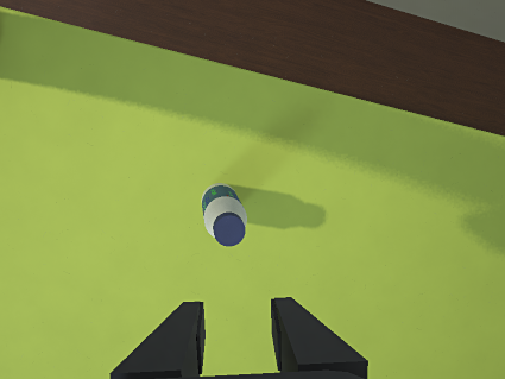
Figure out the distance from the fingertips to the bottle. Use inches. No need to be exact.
9

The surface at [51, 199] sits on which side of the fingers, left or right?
left

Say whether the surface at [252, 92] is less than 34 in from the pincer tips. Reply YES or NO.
YES

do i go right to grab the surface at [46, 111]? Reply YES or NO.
NO

